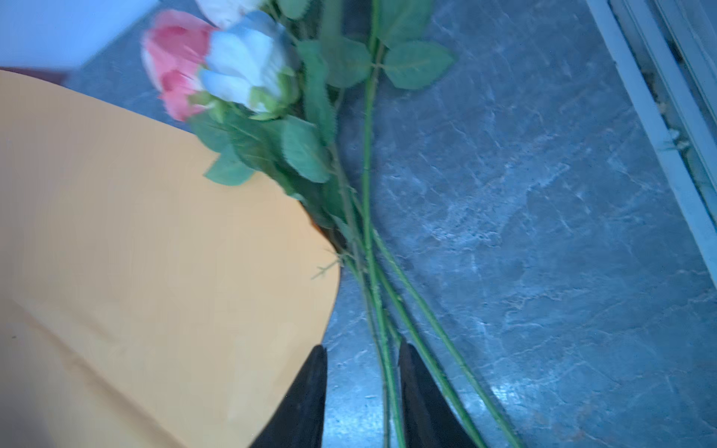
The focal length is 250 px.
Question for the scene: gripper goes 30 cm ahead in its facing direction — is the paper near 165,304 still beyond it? no
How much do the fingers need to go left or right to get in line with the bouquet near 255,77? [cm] Roughly 7.1 cm left for the bouquet near 255,77.
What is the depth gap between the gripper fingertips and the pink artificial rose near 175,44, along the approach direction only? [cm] Roughly 16.9 cm ahead of the tips.
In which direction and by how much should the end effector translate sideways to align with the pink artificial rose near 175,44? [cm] That's 14.2 cm left.
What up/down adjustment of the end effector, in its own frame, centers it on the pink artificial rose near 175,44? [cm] It's 11.1 cm up.
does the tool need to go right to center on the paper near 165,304 no
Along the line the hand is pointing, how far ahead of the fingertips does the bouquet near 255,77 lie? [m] Approximately 0.133 m.
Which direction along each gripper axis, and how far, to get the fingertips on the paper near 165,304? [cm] Shift 20.1 cm left, 10.6 cm down and 13.4 cm forward.
